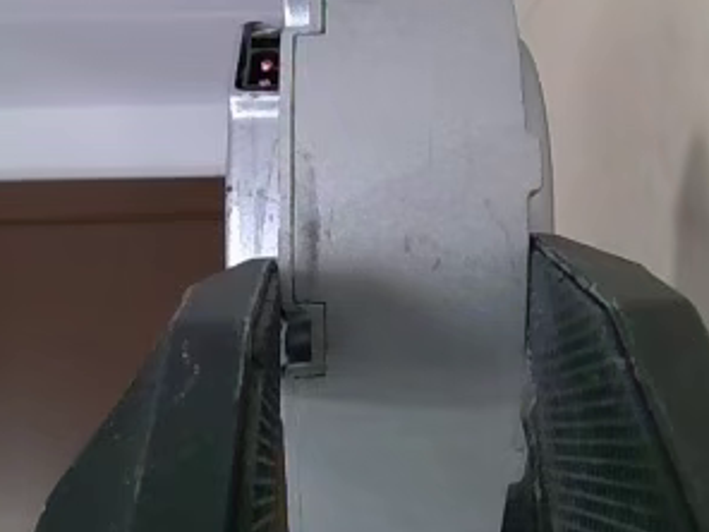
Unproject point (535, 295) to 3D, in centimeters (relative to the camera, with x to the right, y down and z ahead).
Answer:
(1.8, 0.3, 9.9)

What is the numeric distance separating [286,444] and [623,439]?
0.143 ft

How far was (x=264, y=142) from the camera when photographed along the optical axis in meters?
0.115

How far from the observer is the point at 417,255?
0.325 ft

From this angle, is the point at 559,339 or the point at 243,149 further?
the point at 243,149

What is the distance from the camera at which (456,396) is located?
4.07 inches

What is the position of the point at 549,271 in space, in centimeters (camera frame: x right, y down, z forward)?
(1.9, 0.0, 9.3)

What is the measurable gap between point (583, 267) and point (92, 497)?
4.8 centimetres

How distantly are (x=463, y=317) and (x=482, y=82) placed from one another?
2.6cm

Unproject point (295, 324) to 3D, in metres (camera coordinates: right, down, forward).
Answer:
(-0.006, 0.006, 0.100)

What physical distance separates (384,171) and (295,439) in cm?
3.1

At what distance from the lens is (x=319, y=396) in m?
0.103

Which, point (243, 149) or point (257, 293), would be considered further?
point (243, 149)

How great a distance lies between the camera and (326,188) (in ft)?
0.326

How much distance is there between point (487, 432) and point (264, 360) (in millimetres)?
37

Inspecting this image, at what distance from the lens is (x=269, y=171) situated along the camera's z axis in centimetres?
11.4

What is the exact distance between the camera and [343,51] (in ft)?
0.348

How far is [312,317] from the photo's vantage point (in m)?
0.100

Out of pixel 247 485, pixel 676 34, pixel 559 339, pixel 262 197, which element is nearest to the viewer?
pixel 247 485

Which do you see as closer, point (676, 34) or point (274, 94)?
point (274, 94)

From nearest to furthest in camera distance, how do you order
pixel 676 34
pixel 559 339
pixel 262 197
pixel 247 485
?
pixel 247 485, pixel 559 339, pixel 262 197, pixel 676 34

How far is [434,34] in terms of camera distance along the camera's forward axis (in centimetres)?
10.8
